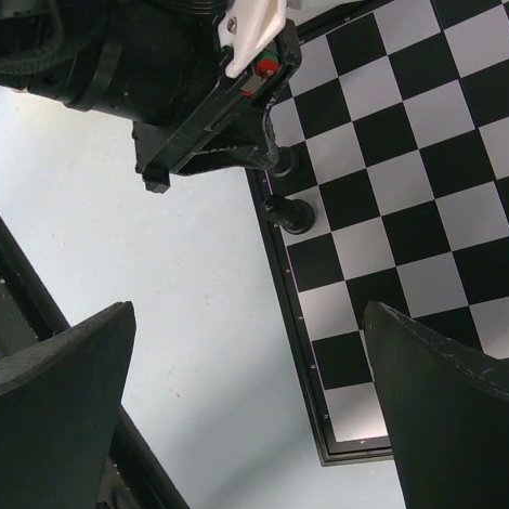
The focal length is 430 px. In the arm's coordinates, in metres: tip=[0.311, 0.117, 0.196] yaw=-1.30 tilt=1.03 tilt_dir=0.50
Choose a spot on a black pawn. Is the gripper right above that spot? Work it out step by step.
Black pawn: pixel (294, 216)
Going straight down, the gripper lands at: (334, 306)
Gap right in the image ≈ -0.019 m
Gap up in the image ≈ 0.059 m
Image right, in the arm's axes = (cos(yaw), sin(yaw)) = (cos(-1.30), sin(-1.30)) = (0.267, -0.964)
Image up, in the arm's axes = (-sin(yaw), cos(yaw)) = (0.964, 0.267)
Move = gap right * image right + gap up * image up = -0.019 * (0.267, -0.964) + 0.059 * (0.964, 0.267) = (0.052, 0.034) m
Target = tip + move = (0.311, 0.117) + (0.052, 0.034) = (0.363, 0.151) m
Distance to move = sqrt(0.052^2 + 0.034^2) = 0.062 m
Lined up (within 0.02 m)? 0.062 >= 0.02, so no
